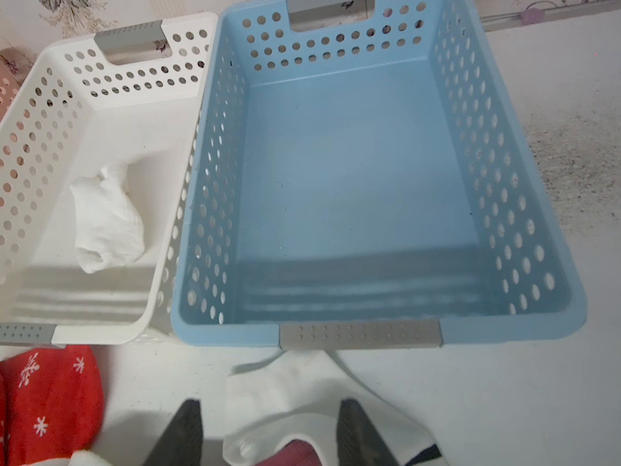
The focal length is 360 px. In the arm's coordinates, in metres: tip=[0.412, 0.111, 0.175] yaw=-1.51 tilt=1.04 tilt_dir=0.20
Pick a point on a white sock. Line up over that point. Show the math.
White sock: pixel (286, 398)
Spot straight below the gripper: (316, 438)
Gap right in the image ≈ -0.024 m
Gap up in the image ≈ 0.023 m
Image right, in the arm's axes = (cos(yaw), sin(yaw)) = (cos(-1.51), sin(-1.51)) = (0.061, -0.998)
Image up, in the arm's axes = (-sin(yaw), cos(yaw)) = (0.998, 0.061)
Move = gap right · image right + gap up · image up = -0.024 · (0.061, -0.998) + 0.023 · (0.998, 0.061) = (0.021, 0.025) m
Goal = tip + move = (0.412, 0.111) + (0.021, 0.025) = (0.433, 0.136) m
Length of the move = √(0.021² + 0.025²) = 0.033 m
Already lined up (within 0.02 m)? 0.033 ≥ 0.02, so no
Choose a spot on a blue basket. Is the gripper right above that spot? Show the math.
Blue basket: pixel (367, 207)
Spot straight below the gripper: (316, 438)
Gap right in the image ≈ 0.050 m
Gap up in the image ≈ 0.158 m
Image right, in the arm's axes = (cos(yaw), sin(yaw)) = (cos(-1.51), sin(-1.51)) = (0.061, -0.998)
Image up, in the arm's axes = (-sin(yaw), cos(yaw)) = (0.998, 0.061)
Move = gap right · image right + gap up · image up = 0.050 · (0.061, -0.998) + 0.158 · (0.998, 0.061) = (0.161, -0.040) m
Goal = tip + move = (0.412, 0.111) + (0.161, -0.040) = (0.573, 0.071) m
Length of the move = √(0.161² + (-0.040)²) = 0.166 m
Lined up (within 0.02 m)? 0.166 ≥ 0.02, so no
